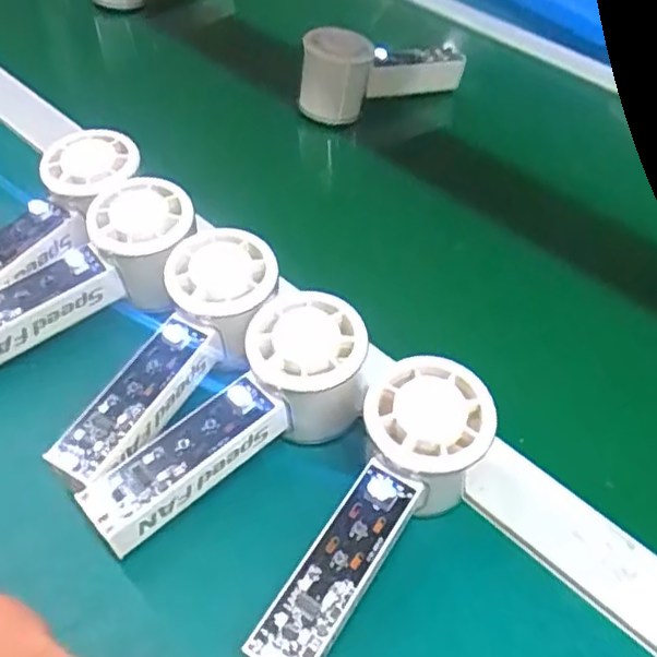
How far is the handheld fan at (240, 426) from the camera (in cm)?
32.8
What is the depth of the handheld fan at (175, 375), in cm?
35.2
